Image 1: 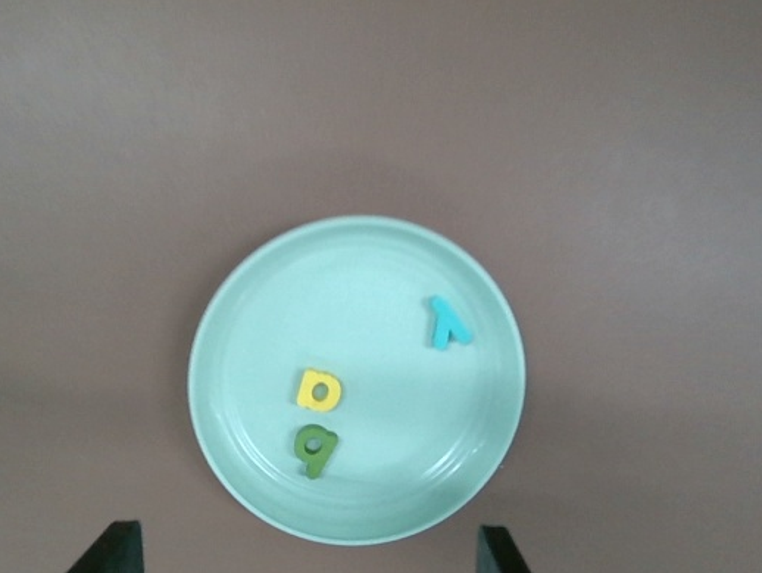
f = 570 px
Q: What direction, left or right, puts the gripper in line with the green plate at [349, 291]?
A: right
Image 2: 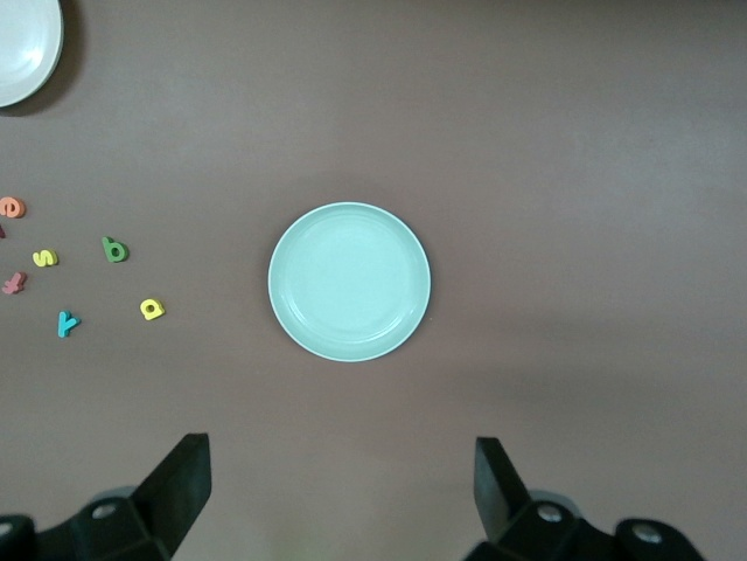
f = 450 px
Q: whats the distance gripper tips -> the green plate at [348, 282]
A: 41.7cm
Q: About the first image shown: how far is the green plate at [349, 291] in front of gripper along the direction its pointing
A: 19.0cm
